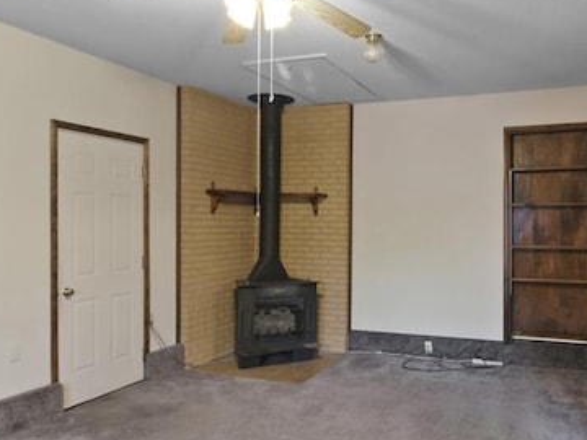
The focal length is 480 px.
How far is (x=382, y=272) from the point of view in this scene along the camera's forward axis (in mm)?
5034

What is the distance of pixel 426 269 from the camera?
482 cm

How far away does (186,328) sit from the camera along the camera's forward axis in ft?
15.5

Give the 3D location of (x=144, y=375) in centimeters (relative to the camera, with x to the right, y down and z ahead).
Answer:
(-124, 134, 440)

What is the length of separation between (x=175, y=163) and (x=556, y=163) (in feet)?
12.1

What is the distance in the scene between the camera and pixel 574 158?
432 cm

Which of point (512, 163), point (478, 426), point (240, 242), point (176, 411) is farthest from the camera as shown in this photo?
point (240, 242)

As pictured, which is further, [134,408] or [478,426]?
[134,408]

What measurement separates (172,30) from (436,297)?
11.0ft

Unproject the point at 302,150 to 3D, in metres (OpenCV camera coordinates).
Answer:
(0.13, -0.78, 5.46)

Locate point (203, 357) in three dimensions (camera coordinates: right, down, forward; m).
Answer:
(-0.84, 1.33, 4.86)

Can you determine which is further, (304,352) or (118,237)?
(304,352)

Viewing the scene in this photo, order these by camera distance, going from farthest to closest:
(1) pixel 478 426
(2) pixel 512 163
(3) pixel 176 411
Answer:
1. (2) pixel 512 163
2. (3) pixel 176 411
3. (1) pixel 478 426

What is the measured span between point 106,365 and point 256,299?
4.41 ft

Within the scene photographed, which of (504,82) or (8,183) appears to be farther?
(504,82)

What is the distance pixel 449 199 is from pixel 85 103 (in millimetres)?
3294

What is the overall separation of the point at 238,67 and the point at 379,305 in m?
2.73

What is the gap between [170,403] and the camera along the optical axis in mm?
3829

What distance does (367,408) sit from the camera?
3517mm

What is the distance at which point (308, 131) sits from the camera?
214 inches

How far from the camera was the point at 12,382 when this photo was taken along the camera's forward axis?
3.48m

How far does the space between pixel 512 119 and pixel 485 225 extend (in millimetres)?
1077

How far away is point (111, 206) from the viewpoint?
4154 millimetres
